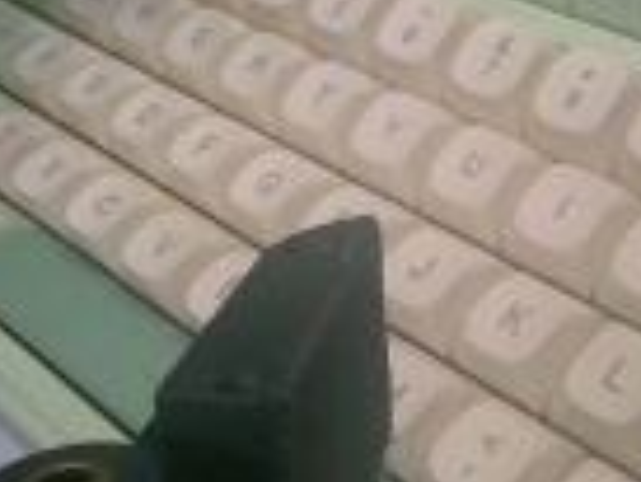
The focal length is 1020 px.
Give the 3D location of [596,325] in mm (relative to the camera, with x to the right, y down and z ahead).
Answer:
(39, 12, 140)

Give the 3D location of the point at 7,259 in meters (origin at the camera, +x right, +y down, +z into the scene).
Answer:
(-0.055, 0.004, 0.205)

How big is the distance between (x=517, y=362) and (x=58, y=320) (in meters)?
0.087

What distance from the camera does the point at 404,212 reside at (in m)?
0.168

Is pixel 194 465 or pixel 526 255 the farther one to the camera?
pixel 526 255

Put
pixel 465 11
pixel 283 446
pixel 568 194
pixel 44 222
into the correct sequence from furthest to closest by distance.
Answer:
pixel 44 222 > pixel 465 11 > pixel 568 194 > pixel 283 446

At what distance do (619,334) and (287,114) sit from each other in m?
0.080

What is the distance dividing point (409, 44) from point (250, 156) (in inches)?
1.37

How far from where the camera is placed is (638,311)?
138 mm

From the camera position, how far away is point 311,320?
3.31 inches

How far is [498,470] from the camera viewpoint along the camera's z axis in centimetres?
13.2

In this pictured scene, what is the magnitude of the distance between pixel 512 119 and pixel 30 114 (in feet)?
0.353

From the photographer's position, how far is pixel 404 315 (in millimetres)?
156

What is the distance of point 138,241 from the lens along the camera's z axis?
189mm

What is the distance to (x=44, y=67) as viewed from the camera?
233 millimetres

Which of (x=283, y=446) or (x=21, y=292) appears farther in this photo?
(x=21, y=292)

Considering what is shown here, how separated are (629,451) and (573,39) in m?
0.078

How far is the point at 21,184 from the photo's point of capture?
213 millimetres

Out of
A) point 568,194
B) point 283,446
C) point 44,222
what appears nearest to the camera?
point 283,446

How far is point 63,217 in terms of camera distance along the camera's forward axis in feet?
0.667

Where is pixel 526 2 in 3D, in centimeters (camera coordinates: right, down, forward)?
(3.8, -4.4, 18.5)

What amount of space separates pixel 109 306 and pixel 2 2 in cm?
10.1
